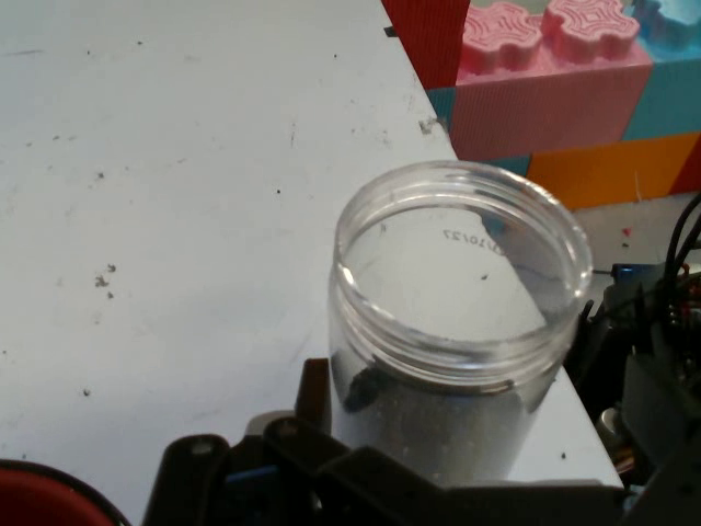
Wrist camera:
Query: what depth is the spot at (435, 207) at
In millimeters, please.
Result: I'd estimate 179 mm.
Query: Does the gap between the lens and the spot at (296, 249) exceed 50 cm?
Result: No.
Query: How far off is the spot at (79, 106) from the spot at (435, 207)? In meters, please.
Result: About 0.389 m.
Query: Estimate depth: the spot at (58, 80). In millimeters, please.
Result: I'd estimate 506 mm.
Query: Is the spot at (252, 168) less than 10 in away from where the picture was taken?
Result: No.
